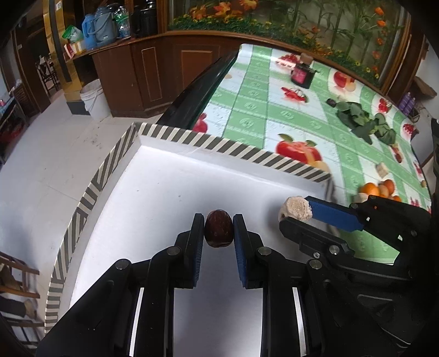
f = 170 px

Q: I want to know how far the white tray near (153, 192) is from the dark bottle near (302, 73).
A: 427 mm
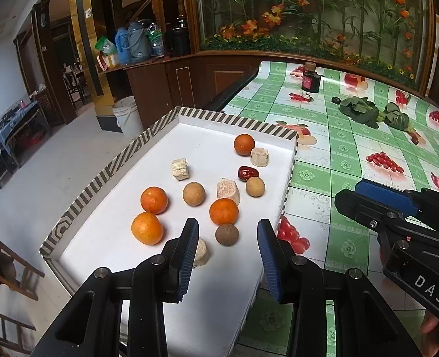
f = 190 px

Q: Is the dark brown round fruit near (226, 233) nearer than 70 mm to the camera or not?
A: No
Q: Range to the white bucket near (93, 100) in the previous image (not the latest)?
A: 1149 mm
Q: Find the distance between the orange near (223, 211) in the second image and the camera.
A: 194 mm
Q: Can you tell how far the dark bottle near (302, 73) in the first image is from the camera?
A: 325 mm
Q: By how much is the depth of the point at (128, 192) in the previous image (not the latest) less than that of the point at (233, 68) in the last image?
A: 1089 mm
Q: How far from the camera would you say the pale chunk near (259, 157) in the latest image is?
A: 266 mm
